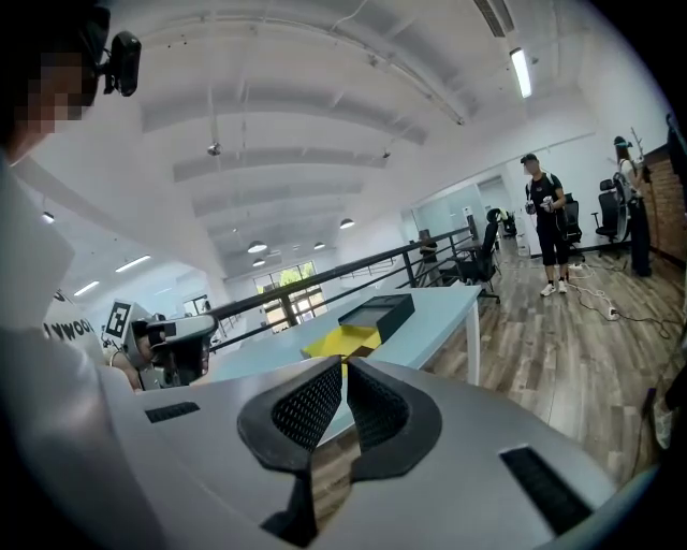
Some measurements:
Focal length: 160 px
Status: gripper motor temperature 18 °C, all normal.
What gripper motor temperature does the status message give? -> 18 °C
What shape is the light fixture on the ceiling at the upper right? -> It is a long, narrow bar.
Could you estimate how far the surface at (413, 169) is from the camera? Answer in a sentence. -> The surface at (413, 169) sits about 3.89 m away.
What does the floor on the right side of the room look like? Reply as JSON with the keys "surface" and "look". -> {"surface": "floor", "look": "wood planks"}
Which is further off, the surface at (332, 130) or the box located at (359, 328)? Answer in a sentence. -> It's the surface at (332, 130).
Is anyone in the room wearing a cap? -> Yes, the person standing in dark clothes is wearing a cap.
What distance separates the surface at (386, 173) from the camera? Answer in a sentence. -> It's 4.55 m away.
